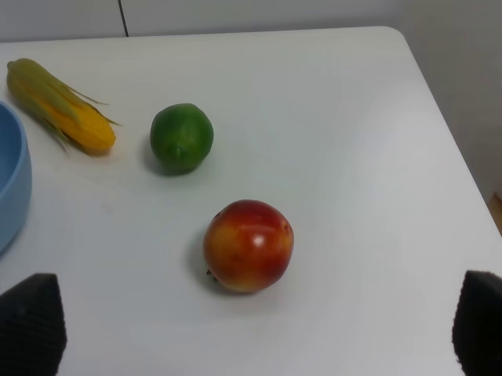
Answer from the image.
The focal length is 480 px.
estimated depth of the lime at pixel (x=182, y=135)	48 cm
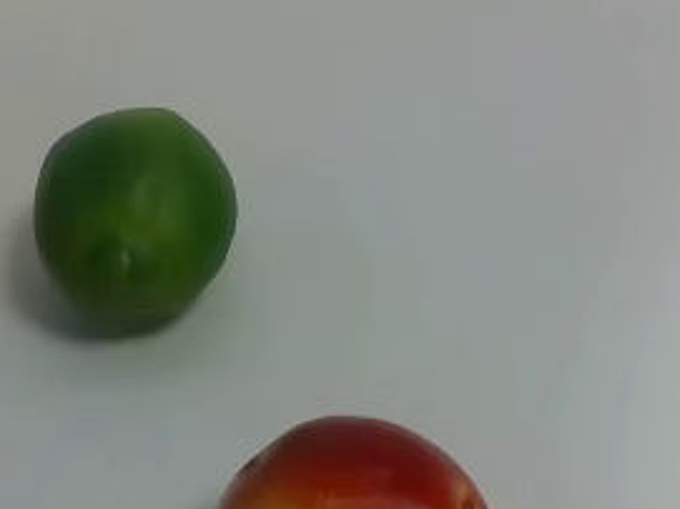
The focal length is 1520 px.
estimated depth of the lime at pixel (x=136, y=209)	48 cm
